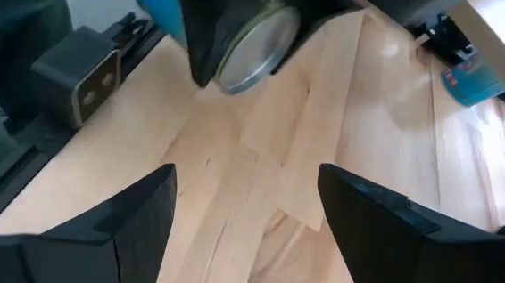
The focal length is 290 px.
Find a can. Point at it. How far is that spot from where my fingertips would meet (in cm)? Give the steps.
Where the fingertips would meet: at (251, 174), depth ≈ 10.9 cm
Can: at (473, 83), depth ≈ 41.3 cm
Forward = object depth - fingertip depth = 41.3 - 10.9 = 30.4 cm
Right of the fingertips ≈ 34.9 cm
Down from the fingertips ≈ -7.9 cm
Total distance = sqrt(forward^2 + right^2 + down^2) = sqrt(30.4^2 + 34.9^2 + (-7.9)^2) = 47.0 cm
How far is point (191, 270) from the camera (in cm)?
18.1
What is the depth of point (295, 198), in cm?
23.8
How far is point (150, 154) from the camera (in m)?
0.205
